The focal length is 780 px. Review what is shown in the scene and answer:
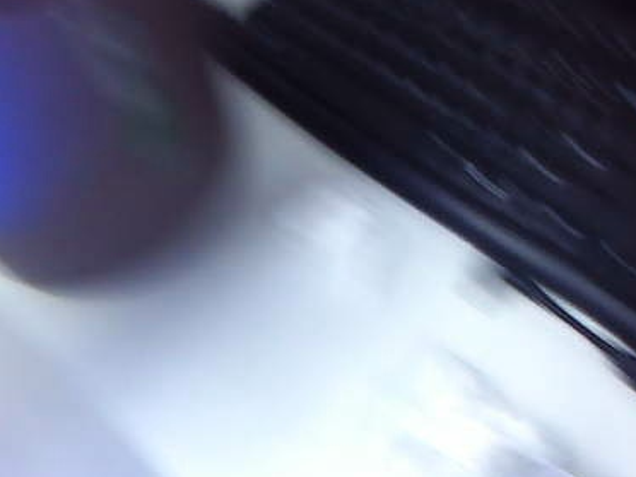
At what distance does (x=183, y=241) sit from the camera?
0.415m

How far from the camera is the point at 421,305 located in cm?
41.0

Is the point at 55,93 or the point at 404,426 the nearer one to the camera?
the point at 55,93

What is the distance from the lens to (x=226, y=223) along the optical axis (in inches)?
17.51

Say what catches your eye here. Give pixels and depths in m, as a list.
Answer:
- trash can [96, 147]: 0.315 m

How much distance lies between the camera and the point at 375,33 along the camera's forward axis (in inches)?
18.96

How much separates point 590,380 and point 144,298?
0.237 metres

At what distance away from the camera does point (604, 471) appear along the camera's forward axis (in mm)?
355

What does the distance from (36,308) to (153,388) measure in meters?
0.091

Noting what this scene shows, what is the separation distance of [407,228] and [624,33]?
16.6cm

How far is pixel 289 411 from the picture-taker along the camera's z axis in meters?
0.391

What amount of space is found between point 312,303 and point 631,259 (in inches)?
6.39

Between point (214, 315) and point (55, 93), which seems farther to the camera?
point (214, 315)

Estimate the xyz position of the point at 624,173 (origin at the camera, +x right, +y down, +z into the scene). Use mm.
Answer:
(158, -34, 402)

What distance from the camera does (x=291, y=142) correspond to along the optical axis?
47.9 cm

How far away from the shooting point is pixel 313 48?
48.9 cm

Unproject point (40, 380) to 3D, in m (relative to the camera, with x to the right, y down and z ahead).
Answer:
(-0.166, 0.085, 0.471)

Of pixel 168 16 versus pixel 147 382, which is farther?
pixel 147 382
